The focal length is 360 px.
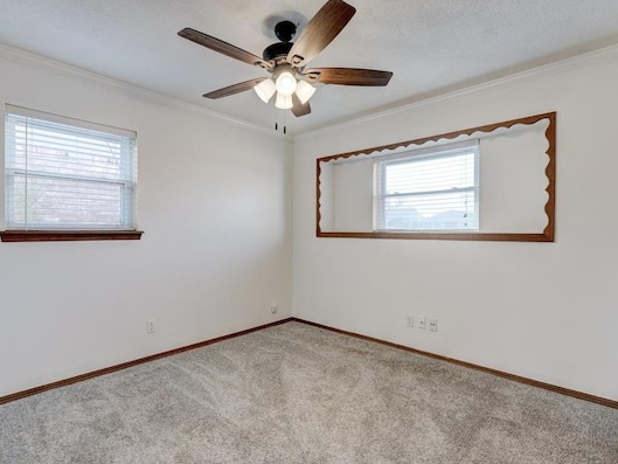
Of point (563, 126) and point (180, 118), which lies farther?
point (180, 118)

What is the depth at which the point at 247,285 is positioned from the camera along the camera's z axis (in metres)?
4.01

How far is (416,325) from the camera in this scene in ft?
11.4

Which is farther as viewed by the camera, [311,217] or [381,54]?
[311,217]

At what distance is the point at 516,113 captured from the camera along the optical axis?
2.92 metres

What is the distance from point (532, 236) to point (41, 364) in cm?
378

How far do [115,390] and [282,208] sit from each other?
8.71 feet

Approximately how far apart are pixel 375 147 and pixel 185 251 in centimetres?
221

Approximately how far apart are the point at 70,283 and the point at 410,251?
9.72ft

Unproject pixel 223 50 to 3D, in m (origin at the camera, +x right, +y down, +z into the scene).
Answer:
(-0.43, -0.91, 1.77)

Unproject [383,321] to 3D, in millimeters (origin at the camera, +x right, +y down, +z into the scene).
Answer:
(760, 929, 3723)

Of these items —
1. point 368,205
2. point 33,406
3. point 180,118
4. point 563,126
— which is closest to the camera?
point 33,406

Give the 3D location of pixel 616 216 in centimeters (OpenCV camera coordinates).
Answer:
(204, -10, 252)

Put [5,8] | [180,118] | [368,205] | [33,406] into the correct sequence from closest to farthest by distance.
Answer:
[5,8] < [33,406] < [180,118] < [368,205]

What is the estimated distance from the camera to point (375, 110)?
363 centimetres

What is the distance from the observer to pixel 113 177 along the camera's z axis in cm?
290

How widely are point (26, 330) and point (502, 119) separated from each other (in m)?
3.95

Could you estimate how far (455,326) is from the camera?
325 centimetres

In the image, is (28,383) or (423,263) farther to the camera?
(423,263)

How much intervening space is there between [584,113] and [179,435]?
134 inches

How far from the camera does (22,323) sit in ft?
7.78

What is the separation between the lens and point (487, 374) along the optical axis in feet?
9.79

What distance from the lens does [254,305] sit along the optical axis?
13.4 feet
